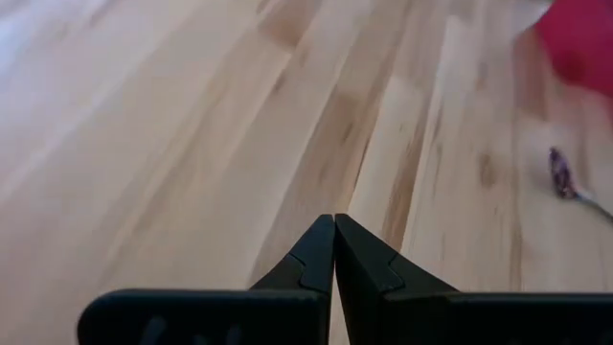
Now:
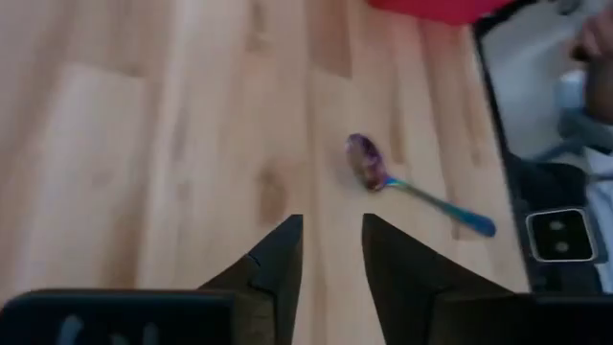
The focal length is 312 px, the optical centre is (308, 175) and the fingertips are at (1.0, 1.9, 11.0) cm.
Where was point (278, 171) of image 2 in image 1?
[490, 157]
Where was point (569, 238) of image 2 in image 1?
out of view
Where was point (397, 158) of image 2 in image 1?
[582, 185]
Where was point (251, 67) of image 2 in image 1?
[478, 98]
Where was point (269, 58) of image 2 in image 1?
[488, 97]
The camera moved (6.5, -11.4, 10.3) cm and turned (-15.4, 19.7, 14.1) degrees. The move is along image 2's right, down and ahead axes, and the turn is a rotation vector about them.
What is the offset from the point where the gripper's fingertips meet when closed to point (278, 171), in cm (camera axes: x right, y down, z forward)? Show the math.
Same point in image 1: (490, 157)
Lens distortion: small
Corrected for the turn = (490, 157) rotated by (15.4, -19.7, -14.1) degrees = (355, 48)
Shift in y = 48 - 171 = -123 px
Pixels from centre = 48 - 175 = -127 px
Depth = (focal length · move down - pixels from centre · move ahead) / shift = (312 · (-11.4) - (-127) · 10.3) / (-123) = (-3556.8 - (-1308.1)) / (-123) = -2248.7 / (-123) = 18.3 cm
Right of the camera = (x - centre x) · depth / focal length = (278 - 308) · 18.3 / 312 = -1.8 cm
Down from the camera = (y - centre y) · depth / focal length = (171 - 175) · 18.3 / 312 = -0.2 cm
Offset = (right, down, depth) - fingertips = (-1.8, -0.2, 18.3) - (1.0, 1.9, 11.0) = (-2.8, -2.1, 7.3) cm
Between the fingers? no
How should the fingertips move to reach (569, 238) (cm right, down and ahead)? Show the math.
Same point in image 1: out of view, so can't triangulate
Estimated depth ≈ 26.3 cm
Right of the camera ≈ 22.4 cm
Down from the camera ≈ 5.4 cm
Offset = (right, down, depth) - fingertips = (22.4, 5.4, 26.3) - (1.0, 1.9, 11.0) = (21.4, 3.5, 15.3) cm
Between the fingers? no
